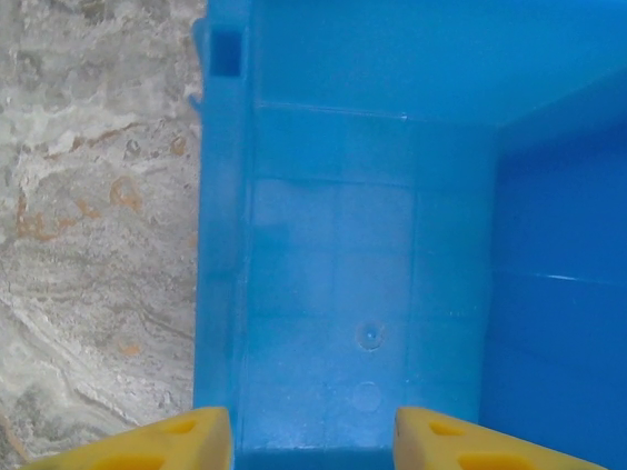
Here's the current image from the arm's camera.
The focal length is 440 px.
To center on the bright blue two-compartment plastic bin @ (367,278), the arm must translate right.
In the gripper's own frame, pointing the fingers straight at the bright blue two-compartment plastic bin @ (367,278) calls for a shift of 28 mm right and 28 mm down.
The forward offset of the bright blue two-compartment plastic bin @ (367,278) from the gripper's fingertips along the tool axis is 128 mm.
